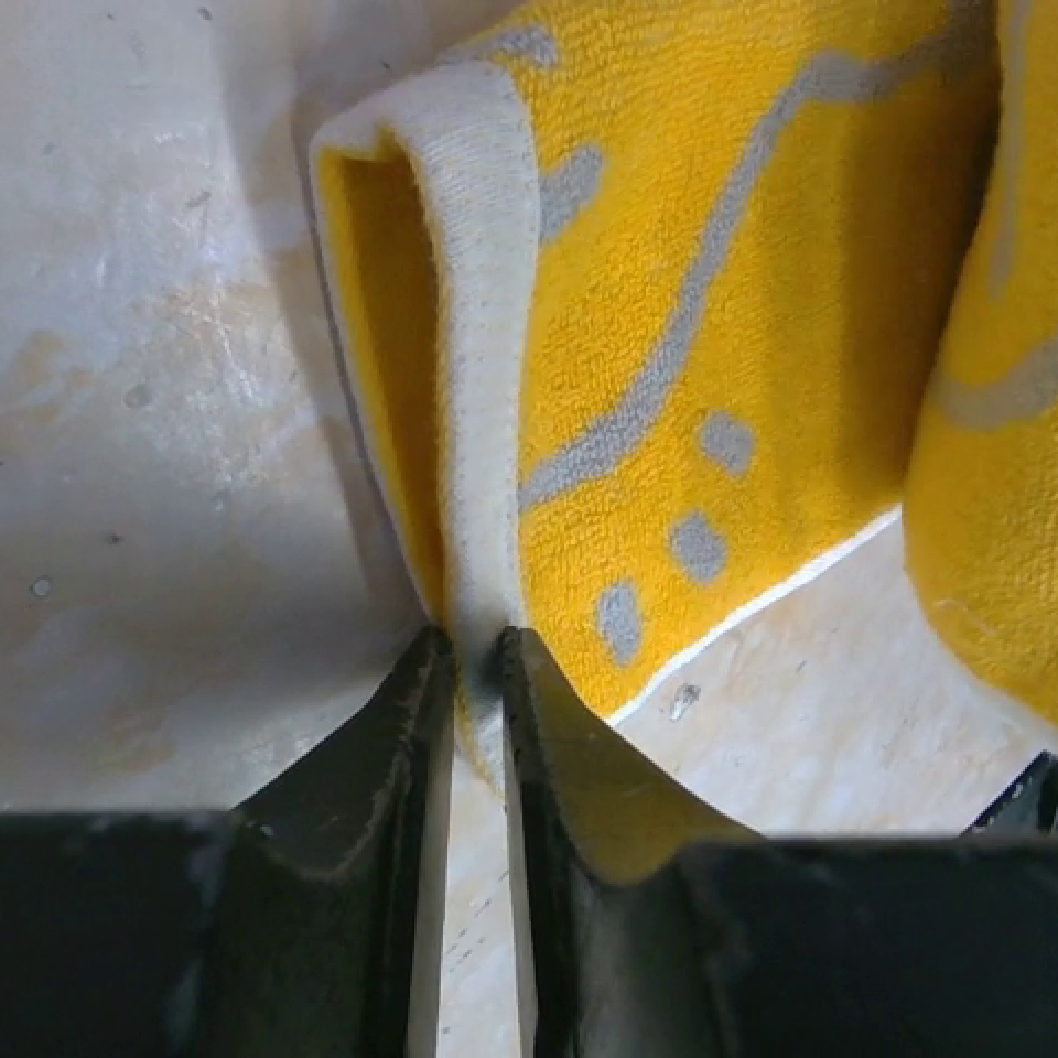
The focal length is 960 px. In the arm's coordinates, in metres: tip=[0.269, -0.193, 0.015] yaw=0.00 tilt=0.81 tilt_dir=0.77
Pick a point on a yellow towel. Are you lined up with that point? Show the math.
Yellow towel: at (664, 270)
Spot straight below the gripper: (451, 637)
Gap right in the image ≈ 0.027 m
Gap up in the image ≈ 0.057 m
Image right, in the arm's axes = (cos(yaw), sin(yaw)) = (cos(0.00), sin(0.00)) = (1.000, 0.000)
Image up, in the arm's axes = (-sin(yaw), cos(yaw)) = (0.000, 1.000)
Move = gap right × image right + gap up × image up = 0.027 × (1.000, 0.000) + 0.057 × (0.000, 1.000) = (0.027, 0.057) m
Goal = tip + move = (0.269, -0.193) + (0.027, 0.057) = (0.296, -0.136) m
Distance to move = √(0.027² + 0.057²) = 0.063 m
Lined up (within 0.02 m)? 0.063 ≥ 0.02, so no
